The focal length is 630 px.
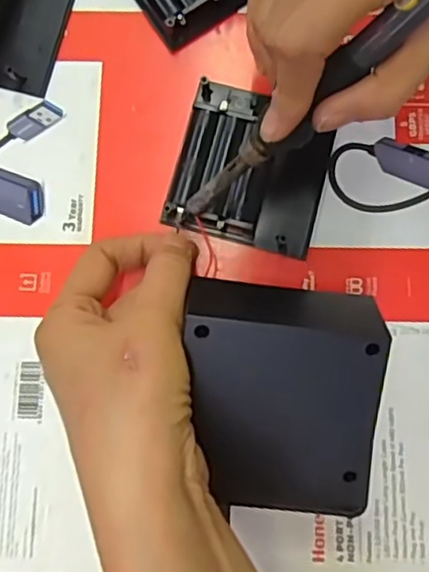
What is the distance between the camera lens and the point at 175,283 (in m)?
0.274

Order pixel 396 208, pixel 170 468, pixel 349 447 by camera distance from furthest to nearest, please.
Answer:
1. pixel 396 208
2. pixel 349 447
3. pixel 170 468

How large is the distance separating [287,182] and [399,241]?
0.066 metres

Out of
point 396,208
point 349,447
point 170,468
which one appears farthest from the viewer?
point 396,208

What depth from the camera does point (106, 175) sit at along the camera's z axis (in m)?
0.336

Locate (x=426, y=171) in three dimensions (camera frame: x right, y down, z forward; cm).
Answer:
(11.2, -6.1, 32.5)

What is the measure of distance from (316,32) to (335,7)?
1.1 cm

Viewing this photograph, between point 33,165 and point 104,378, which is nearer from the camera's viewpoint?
point 104,378

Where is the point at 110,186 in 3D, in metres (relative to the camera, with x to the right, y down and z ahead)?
(-0.056, -0.054, 0.337)

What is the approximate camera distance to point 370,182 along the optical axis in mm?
326

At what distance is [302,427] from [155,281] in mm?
87

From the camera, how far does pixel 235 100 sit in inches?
12.61

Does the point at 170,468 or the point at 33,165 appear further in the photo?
the point at 33,165

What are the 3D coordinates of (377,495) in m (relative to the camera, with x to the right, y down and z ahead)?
(0.079, 0.098, 0.325)

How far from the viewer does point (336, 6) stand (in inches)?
8.09

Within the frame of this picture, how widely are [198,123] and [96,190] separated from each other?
2.59 inches

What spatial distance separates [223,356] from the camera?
26.4 cm

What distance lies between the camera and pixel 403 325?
12.76 inches

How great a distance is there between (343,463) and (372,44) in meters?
0.173

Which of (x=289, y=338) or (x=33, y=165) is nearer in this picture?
(x=289, y=338)

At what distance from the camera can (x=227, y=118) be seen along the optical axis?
313 mm

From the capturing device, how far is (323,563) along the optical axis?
32.5cm

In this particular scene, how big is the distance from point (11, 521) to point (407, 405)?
0.199 m
